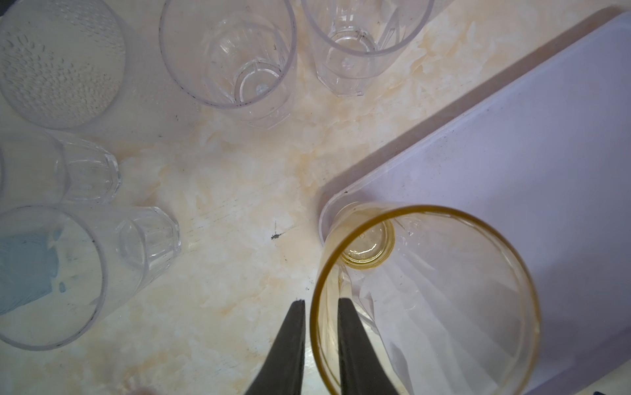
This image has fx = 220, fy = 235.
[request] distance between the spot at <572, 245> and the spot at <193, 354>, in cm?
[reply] 39.5
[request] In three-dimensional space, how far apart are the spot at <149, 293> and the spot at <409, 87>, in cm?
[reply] 32.6
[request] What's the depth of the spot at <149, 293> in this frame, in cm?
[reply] 22.3
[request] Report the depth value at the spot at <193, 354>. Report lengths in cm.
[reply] 22.3
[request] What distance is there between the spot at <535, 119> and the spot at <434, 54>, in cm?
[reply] 11.8
